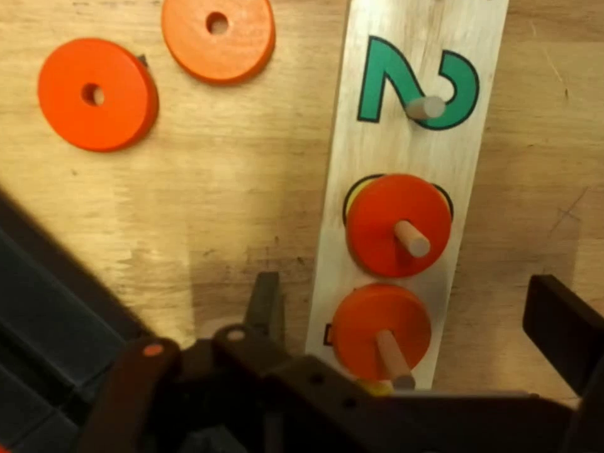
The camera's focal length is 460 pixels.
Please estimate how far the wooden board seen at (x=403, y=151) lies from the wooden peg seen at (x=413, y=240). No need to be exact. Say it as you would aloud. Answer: four centimetres
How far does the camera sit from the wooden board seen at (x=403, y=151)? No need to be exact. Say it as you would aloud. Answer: sixteen centimetres
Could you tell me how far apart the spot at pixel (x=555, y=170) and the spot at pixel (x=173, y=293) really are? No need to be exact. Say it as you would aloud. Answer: sixteen centimetres
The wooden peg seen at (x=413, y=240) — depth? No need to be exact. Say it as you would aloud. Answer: fourteen centimetres
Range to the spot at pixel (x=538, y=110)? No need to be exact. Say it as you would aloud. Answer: seventeen centimetres
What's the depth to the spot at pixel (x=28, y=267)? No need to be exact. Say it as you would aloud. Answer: sixteen centimetres
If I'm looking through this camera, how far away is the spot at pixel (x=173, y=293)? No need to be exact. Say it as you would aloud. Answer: eighteen centimetres
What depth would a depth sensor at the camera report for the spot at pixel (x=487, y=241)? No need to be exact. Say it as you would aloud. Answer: nineteen centimetres
